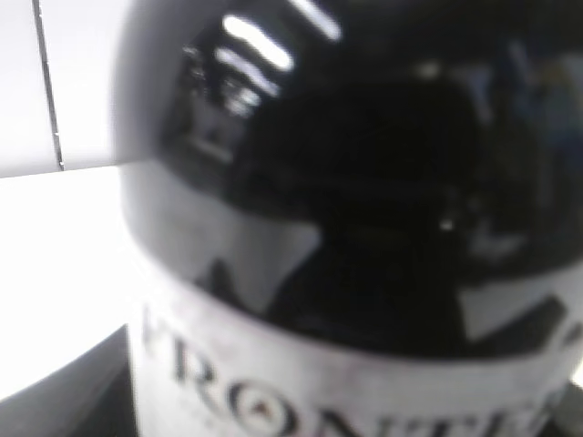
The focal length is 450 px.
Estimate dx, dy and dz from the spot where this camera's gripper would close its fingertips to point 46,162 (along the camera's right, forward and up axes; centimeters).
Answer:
(-15.7, 16.2, 5.9)

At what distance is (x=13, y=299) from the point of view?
0.589 ft

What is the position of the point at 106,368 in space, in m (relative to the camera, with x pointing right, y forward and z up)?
(-0.033, 0.080, -0.029)

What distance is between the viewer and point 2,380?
0.149m

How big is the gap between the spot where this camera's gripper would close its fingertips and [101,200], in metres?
0.170

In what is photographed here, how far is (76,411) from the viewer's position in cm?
6.6

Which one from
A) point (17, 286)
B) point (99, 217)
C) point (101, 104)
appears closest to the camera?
point (17, 286)

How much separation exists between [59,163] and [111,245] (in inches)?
4.00

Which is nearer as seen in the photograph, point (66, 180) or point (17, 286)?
point (17, 286)

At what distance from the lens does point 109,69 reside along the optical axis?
29.8 cm

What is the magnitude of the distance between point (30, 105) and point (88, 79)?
0.039 meters

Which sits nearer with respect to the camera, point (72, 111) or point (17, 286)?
point (17, 286)

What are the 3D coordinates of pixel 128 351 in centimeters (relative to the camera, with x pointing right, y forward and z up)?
(-3.2, 8.6, -2.8)

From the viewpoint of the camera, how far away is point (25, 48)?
0.270 metres

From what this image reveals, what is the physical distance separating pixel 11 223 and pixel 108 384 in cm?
18.1

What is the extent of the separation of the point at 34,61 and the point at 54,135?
0.048 metres

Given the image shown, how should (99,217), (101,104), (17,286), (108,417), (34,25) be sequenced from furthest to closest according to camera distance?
1. (101,104)
2. (34,25)
3. (99,217)
4. (17,286)
5. (108,417)

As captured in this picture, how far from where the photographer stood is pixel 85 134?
31.0 centimetres

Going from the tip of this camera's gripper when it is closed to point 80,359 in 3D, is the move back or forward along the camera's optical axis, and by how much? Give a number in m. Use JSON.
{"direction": "back", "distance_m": 0.036}

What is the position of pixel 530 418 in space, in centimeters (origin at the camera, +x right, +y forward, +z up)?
(3.5, 6.6, -3.1)

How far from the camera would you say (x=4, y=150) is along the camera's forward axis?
286 mm

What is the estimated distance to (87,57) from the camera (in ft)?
0.950

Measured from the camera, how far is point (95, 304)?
0.598 feet

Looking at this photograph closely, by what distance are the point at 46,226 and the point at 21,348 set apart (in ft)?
0.254

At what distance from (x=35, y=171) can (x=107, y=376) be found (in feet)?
0.758
